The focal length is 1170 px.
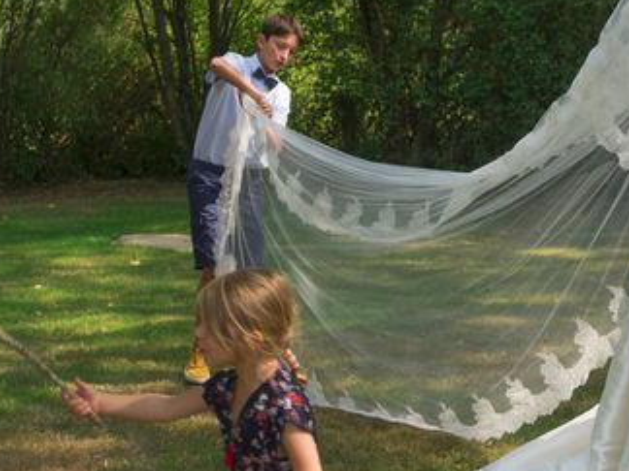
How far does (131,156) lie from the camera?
68.4 feet

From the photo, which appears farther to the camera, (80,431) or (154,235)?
(154,235)

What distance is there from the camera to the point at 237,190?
6287 mm

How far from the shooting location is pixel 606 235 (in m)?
5.01

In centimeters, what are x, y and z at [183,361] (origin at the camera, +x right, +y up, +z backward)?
(-81, -78, -736)

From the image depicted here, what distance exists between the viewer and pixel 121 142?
20800 mm

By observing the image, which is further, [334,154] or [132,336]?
[132,336]

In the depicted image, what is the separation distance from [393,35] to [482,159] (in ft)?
7.70

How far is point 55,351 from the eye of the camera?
773cm

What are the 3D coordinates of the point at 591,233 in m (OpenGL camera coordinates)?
(1.20, 0.01, -4.99)

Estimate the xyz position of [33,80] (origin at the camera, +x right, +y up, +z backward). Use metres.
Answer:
(-4.58, 2.55, -19.85)

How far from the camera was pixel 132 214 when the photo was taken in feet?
51.9

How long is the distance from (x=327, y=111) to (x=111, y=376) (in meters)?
10.4

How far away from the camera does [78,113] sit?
20227mm

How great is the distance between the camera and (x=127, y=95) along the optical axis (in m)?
20.7

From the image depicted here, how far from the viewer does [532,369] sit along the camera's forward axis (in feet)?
17.2

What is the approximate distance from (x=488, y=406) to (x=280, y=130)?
6.22ft

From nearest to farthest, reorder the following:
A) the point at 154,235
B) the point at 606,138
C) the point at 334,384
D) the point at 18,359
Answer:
the point at 606,138 → the point at 334,384 → the point at 18,359 → the point at 154,235

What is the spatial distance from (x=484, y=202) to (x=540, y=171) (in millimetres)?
317

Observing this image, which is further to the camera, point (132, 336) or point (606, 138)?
point (132, 336)

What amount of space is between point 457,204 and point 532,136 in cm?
50

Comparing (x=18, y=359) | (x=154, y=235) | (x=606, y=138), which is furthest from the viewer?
(x=154, y=235)

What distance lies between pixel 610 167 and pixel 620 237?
1.01 ft
